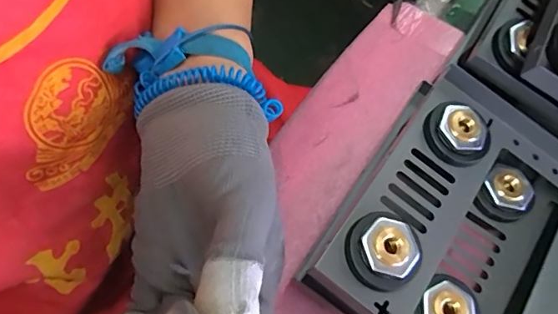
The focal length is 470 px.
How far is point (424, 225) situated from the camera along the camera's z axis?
25.4 cm

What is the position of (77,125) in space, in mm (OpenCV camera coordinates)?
(-99, -16, 232)

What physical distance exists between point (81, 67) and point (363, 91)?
0.193m

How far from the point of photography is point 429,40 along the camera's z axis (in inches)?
14.11

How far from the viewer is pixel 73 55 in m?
0.223

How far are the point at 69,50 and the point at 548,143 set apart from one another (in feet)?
0.881

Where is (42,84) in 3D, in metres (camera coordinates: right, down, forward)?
(-0.106, -0.033, 0.212)

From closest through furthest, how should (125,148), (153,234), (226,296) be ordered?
1. (226,296)
2. (153,234)
3. (125,148)

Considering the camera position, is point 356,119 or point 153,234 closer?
point 153,234

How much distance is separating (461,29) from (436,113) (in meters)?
0.126

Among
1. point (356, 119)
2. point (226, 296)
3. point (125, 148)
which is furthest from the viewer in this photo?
point (356, 119)

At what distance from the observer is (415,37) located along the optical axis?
1.183 ft

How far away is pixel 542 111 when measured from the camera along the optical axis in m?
0.286

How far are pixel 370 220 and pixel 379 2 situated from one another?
119.3 cm

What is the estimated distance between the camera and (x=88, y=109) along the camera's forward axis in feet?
0.771

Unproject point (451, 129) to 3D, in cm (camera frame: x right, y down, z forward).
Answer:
(9.7, -1.5, 26.6)

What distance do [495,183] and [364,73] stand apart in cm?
11.9

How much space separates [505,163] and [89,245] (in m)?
0.250

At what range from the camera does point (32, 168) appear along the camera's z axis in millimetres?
226

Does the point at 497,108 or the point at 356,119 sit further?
the point at 356,119

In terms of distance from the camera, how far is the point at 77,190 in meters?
0.252

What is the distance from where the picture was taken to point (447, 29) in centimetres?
36.1

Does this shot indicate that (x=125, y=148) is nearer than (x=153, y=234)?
No
